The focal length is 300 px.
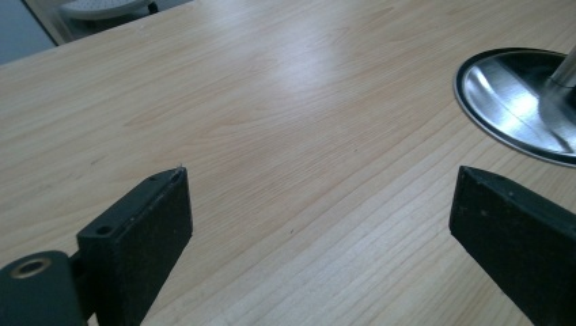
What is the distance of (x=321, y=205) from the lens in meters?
0.20

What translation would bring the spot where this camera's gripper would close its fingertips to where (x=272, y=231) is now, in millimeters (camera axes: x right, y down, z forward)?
(-20, 36, 76)

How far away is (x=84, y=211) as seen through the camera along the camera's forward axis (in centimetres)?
20.8

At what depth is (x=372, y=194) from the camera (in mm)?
202

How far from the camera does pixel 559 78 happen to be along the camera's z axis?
9.11 inches

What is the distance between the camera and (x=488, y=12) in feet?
1.10

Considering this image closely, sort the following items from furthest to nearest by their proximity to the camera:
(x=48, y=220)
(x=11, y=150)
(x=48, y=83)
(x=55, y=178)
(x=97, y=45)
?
(x=97, y=45), (x=48, y=83), (x=11, y=150), (x=55, y=178), (x=48, y=220)

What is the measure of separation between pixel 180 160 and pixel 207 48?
154 millimetres

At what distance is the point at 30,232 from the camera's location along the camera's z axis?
0.20m

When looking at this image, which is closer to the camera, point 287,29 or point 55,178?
point 55,178

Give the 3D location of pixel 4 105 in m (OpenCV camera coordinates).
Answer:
(-0.274, -0.056, 0.283)

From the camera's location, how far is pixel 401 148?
22.5 centimetres

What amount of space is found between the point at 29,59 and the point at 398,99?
1.303 feet

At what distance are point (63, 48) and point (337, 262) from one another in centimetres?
38.3

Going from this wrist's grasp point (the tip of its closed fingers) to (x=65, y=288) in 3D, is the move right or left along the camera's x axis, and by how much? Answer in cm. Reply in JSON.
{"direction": "left", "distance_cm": 4.8}

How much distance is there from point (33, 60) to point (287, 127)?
30.6cm

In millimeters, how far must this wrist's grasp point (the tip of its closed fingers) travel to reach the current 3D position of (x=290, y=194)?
94

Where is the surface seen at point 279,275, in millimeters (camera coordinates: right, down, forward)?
(-5, 66, 173)

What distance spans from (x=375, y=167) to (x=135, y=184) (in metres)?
0.18

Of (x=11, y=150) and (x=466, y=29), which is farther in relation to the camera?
(x=466, y=29)

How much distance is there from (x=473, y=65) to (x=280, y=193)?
0.22 metres

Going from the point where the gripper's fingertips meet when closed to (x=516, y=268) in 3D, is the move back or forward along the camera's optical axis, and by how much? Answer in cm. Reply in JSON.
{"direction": "back", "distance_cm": 4.3}

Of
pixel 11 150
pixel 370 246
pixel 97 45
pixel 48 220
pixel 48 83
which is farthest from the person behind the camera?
pixel 97 45

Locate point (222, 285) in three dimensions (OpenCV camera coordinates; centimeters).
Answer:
(-3.9, 7.1, 17.1)

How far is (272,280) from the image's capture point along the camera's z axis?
0.17 m

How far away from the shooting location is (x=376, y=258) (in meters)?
0.17

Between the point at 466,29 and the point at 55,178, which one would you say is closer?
the point at 55,178
